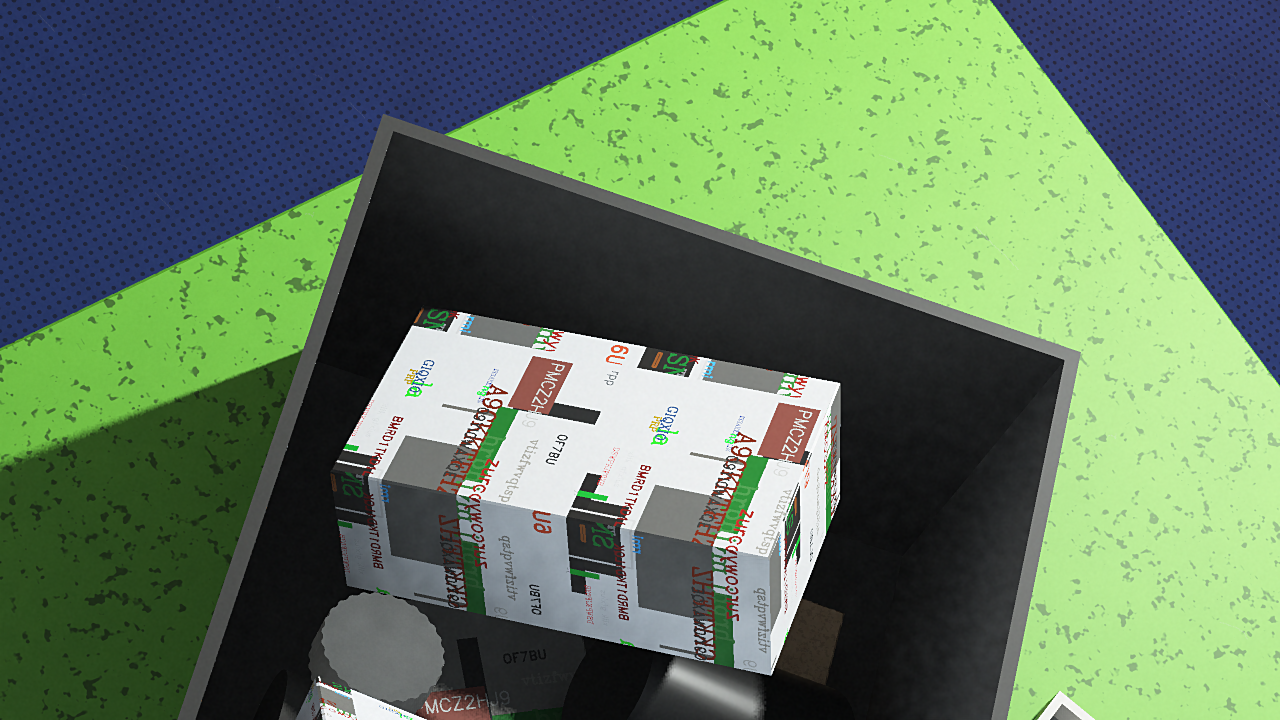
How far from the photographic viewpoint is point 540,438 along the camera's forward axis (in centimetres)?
122.8

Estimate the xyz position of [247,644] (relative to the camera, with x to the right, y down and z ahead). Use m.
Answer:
(-0.172, 0.125, 1.380)

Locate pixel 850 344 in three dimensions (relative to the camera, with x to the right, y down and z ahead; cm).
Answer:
(8.8, -0.6, 131.5)

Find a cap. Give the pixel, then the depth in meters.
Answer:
[379, 650], 1.242 meters

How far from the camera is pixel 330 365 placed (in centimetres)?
144.7

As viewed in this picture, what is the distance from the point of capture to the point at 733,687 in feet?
4.326

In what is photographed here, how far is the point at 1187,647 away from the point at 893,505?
171mm

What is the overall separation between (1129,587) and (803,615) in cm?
18.6

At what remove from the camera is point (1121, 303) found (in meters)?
1.567

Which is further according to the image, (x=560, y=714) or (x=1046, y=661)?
(x=1046, y=661)

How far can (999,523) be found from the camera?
1302 millimetres

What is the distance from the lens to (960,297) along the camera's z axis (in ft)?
5.072

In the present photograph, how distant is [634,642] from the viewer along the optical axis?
1231 mm

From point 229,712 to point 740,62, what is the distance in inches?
17.03

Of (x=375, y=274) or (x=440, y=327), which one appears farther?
(x=375, y=274)

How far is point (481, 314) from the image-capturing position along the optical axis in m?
1.370

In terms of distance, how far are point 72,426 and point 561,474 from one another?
0.974 ft
